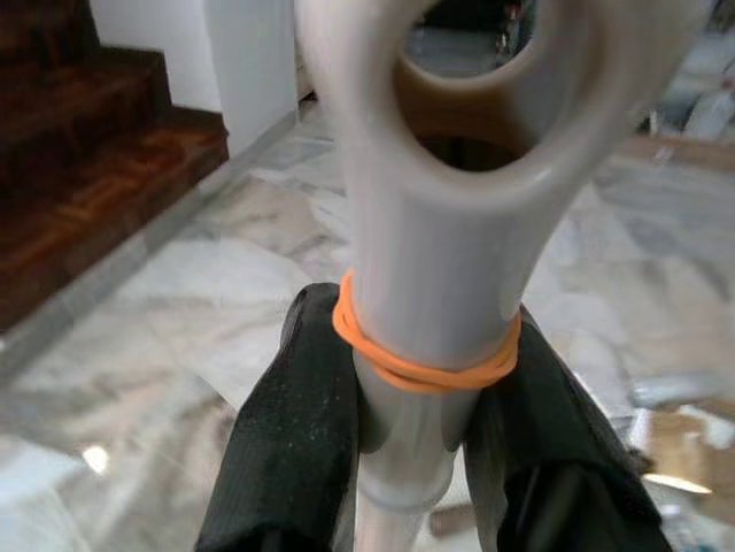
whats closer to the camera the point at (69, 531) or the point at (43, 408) the point at (69, 531)
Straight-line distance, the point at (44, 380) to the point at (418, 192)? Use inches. ~47 inches
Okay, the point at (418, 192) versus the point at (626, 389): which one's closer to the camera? the point at (418, 192)
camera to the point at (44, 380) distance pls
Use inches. ~39 inches
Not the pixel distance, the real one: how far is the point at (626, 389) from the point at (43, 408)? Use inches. ~48 inches
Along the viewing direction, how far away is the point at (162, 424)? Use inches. ~36 inches
